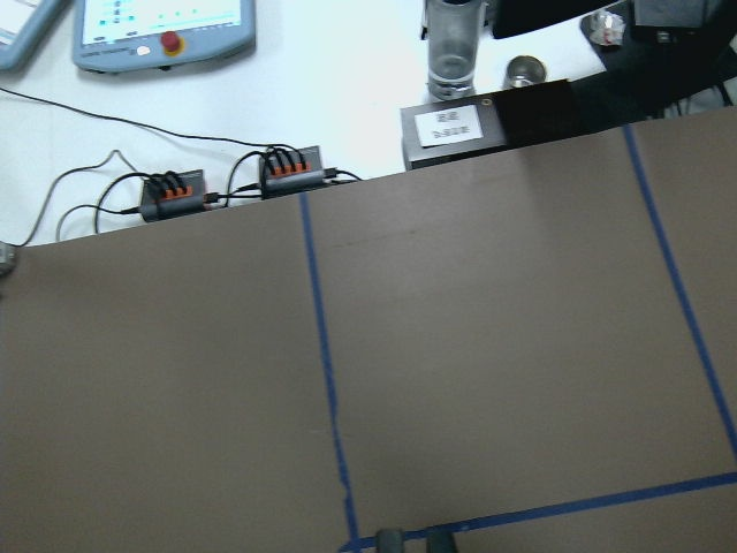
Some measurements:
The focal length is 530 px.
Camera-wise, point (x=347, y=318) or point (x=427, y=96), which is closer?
Point (x=347, y=318)
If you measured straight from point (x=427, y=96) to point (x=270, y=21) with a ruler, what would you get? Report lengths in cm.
29.4 cm
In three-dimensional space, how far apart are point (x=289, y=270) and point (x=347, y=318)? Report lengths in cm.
9.2 cm
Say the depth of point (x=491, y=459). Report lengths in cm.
55.7 cm
